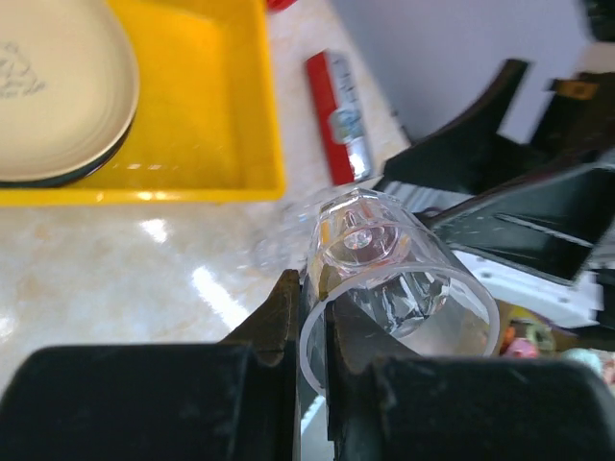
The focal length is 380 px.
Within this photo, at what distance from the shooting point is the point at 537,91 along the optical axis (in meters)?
0.568

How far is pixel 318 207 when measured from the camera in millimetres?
524

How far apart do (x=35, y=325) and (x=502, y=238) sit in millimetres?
365

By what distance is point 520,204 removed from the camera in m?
0.183

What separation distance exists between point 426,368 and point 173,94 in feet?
1.459

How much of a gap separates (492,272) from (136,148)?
0.413 metres

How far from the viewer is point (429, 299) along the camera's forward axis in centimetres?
13.9

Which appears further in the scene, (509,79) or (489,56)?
(489,56)

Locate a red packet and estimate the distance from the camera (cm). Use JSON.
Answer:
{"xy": [335, 120], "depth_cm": 51.8}

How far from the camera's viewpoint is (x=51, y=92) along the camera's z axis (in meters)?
0.326

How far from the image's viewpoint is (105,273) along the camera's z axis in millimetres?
353

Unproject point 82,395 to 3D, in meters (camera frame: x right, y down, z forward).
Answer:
(-0.020, 0.014, 0.032)

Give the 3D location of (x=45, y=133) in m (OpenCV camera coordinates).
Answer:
(-0.231, -0.084, 0.321)

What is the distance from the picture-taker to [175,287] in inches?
15.45

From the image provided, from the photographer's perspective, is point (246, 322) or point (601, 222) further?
point (601, 222)

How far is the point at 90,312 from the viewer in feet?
1.123

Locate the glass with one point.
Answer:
[390,274]

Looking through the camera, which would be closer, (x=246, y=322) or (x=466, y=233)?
(x=246, y=322)

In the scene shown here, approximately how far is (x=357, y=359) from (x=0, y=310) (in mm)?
358
